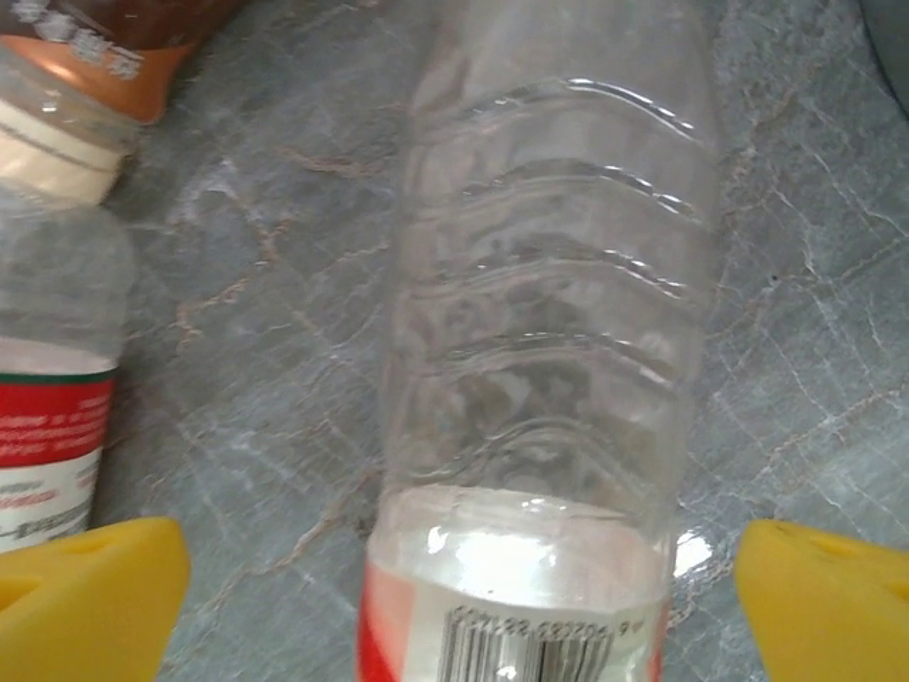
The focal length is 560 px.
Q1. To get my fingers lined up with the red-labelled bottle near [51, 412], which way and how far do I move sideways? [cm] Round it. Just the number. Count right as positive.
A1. -8

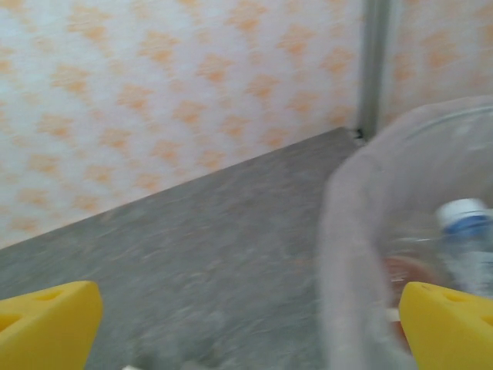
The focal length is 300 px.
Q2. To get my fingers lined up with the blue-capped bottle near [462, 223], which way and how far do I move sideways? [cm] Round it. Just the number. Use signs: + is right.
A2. 18

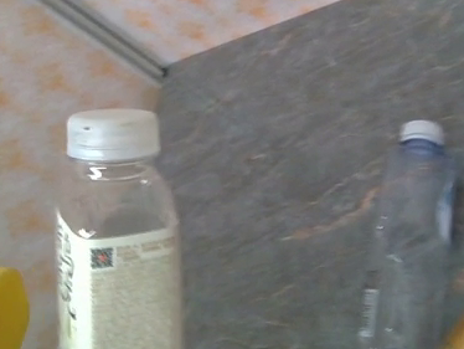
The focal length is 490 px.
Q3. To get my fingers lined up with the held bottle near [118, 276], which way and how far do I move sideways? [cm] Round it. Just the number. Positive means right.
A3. -6

